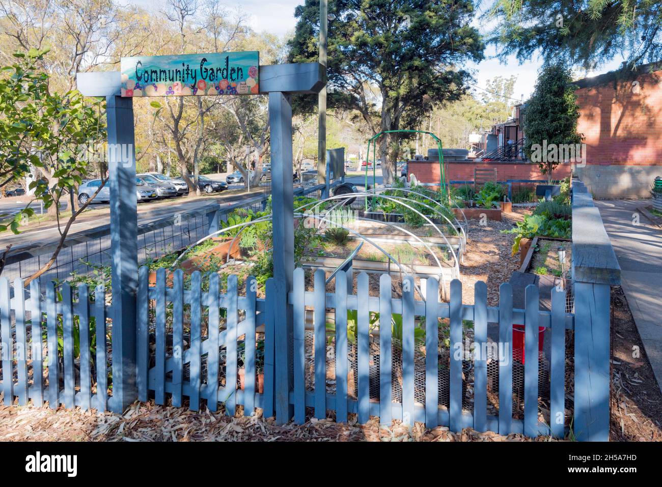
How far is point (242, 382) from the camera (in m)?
3.98
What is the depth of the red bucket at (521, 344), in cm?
395.3
